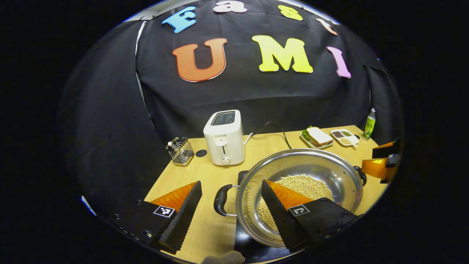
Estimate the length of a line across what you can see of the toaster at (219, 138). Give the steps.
Physical size ≈ 11.0 cm
Edge pixels: (206, 140), (243, 136)
Size in pixels = √((243 − 206)² + (140 − 136)²) = 37 px
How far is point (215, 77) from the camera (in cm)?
50.2
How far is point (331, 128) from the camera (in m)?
0.49
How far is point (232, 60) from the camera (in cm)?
46.4
